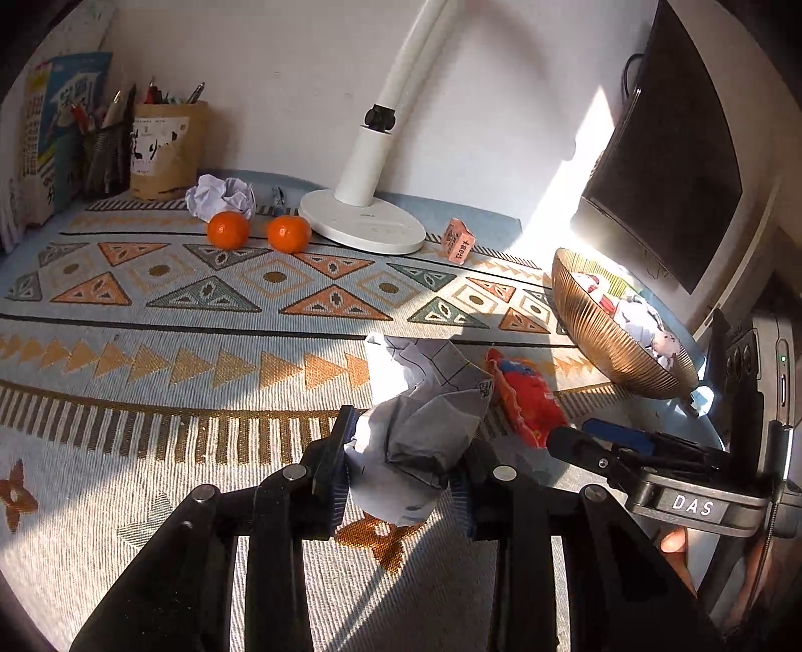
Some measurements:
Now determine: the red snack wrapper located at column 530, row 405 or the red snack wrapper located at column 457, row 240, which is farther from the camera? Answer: Farther: the red snack wrapper located at column 457, row 240
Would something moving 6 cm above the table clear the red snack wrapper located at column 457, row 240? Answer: Yes
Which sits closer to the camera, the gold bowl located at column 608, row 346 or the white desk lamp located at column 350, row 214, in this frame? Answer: Looks like the gold bowl.
